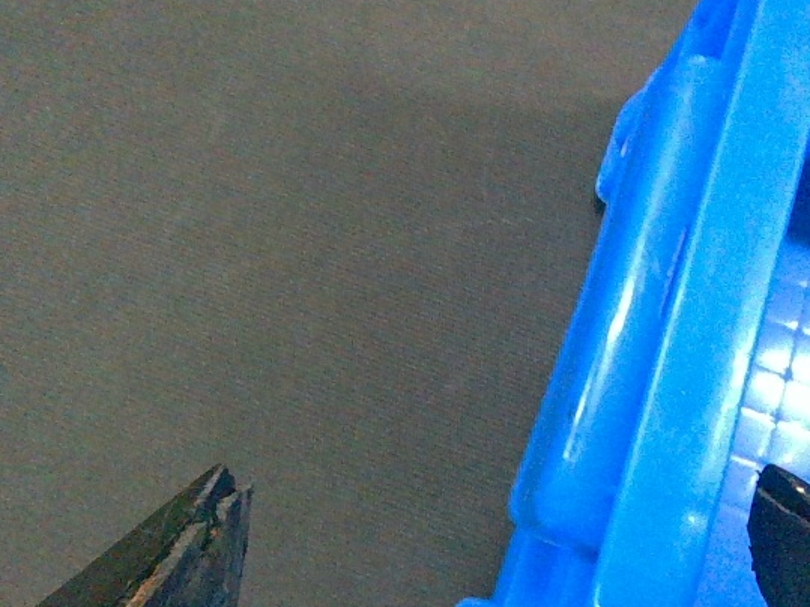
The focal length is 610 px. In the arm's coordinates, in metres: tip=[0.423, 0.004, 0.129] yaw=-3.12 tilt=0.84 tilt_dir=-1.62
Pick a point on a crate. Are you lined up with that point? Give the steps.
Crate: at (741, 334)
Going straight down, the gripper lands at: (500, 492)
Gap right in the image ≈ 0.036 m
Gap up in the image ≈ 0.021 m
Image right, in the arm's axes = (cos(yaw), sin(yaw)) = (cos(-3.12), sin(-3.12)) = (-1.000, -0.022)
Image up, in the arm's axes = (-sin(yaw), cos(yaw)) = (0.022, -1.000)
Move = gap right * image right + gap up * image up = 0.036 * (-1.000, -0.022) + 0.021 * (0.022, -1.000) = (-0.036, -0.022) m
New position = tip + move = (0.423, 0.004) + (-0.036, -0.022) = (0.387, -0.018) m
Distance to move = sqrt((-0.036)^2 + (-0.022)^2) = 0.042 m
Lined up (within 0.02 m)? 0.042 >= 0.02, so no
